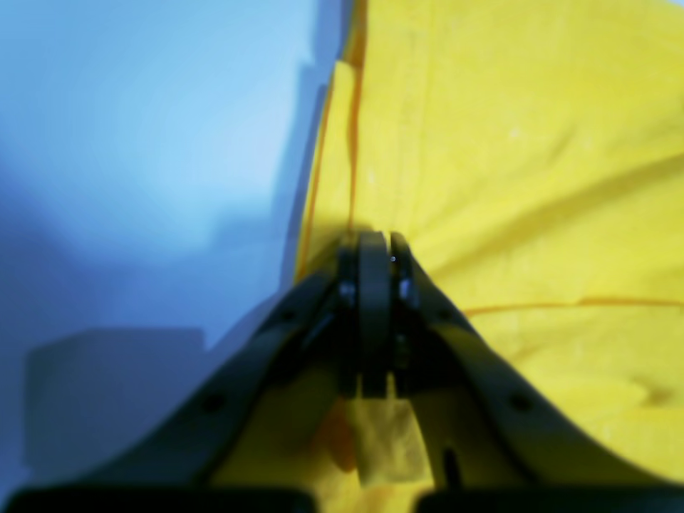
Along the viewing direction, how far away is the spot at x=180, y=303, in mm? The range from the camera to the spot at x=180, y=303 is 127 mm.
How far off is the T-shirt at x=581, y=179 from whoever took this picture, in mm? From where the picture was taken, the T-shirt at x=581, y=179 is about 138 mm away.
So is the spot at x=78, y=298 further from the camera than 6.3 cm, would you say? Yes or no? yes
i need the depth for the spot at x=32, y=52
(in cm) The z-distance from the camera to the spot at x=32, y=52 is 12.1 cm.
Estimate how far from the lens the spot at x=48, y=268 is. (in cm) The distance from the camera to the spot at x=48, y=268 is 12.7 cm.
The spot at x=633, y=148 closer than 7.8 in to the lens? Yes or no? yes
